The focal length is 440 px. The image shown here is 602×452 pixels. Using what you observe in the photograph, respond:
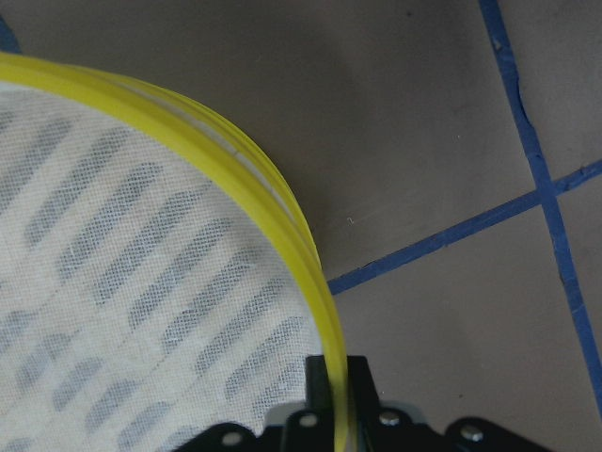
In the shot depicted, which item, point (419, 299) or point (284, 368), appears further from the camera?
point (419, 299)

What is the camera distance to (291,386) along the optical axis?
0.17m

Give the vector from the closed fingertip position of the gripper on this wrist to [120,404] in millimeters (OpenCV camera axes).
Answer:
(-82, 10, 7)

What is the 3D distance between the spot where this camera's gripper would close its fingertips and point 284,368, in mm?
20

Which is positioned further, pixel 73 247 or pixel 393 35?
pixel 393 35

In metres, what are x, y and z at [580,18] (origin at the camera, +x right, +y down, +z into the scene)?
(0.154, -0.116, 0.240)

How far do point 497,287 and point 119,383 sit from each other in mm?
222

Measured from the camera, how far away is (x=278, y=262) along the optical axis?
150 mm

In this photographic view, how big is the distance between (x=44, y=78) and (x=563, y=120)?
0.26 m

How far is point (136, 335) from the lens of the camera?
16.0cm

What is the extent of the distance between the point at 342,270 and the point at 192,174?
14.1 centimetres

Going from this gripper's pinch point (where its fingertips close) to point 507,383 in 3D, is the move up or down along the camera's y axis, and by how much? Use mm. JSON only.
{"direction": "down", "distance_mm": 47}

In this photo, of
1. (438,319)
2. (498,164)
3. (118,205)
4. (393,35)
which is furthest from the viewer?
(438,319)

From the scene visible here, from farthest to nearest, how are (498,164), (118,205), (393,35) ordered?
(498,164) → (393,35) → (118,205)

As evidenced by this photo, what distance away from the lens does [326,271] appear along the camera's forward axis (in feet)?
0.86

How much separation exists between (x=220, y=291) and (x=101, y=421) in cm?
7.3

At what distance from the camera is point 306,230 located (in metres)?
0.24

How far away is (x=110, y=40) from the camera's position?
8.66 inches

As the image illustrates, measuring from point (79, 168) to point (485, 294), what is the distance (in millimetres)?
238

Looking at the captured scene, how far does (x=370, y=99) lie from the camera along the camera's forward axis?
0.24m

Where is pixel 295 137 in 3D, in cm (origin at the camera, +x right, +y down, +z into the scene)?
(-0.4, -5.0, 24.1)

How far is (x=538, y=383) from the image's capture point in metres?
0.29

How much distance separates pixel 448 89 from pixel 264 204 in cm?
17.0

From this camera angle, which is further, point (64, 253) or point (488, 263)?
point (488, 263)

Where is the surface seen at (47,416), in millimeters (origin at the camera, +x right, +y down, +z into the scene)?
(-97, 72, 166)

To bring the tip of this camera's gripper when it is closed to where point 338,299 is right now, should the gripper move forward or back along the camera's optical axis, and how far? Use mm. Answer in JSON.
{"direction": "forward", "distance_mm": 106}

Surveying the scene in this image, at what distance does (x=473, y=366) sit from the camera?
0.940 feet
